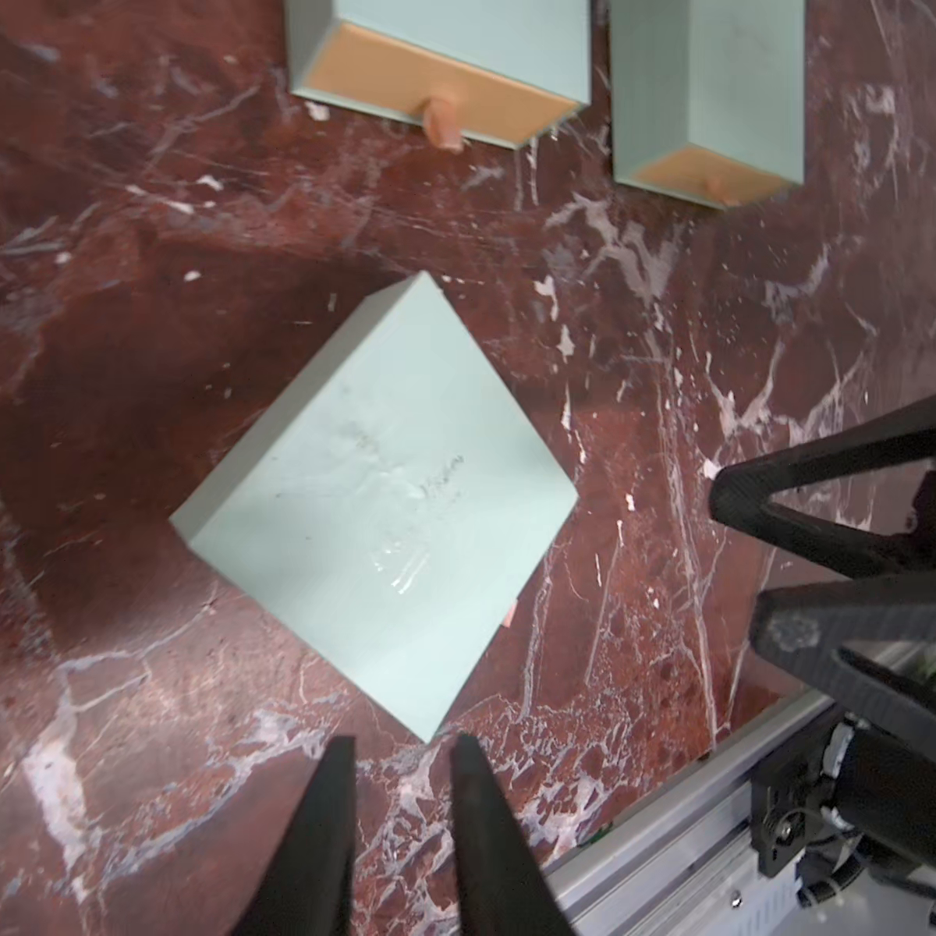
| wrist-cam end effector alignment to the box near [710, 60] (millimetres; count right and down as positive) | [125, -130] |
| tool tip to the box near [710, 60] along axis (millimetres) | 197 |
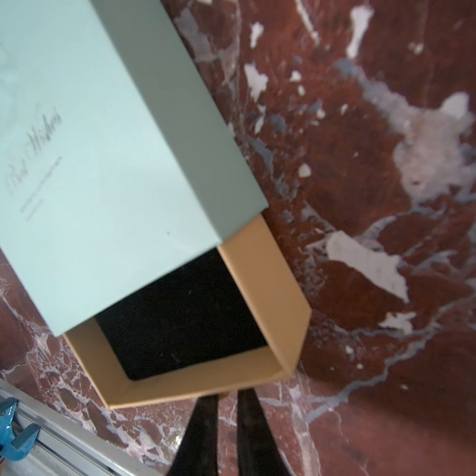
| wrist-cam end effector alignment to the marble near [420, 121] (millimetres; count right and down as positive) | [48, -82] |
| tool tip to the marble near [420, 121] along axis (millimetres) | 10 |
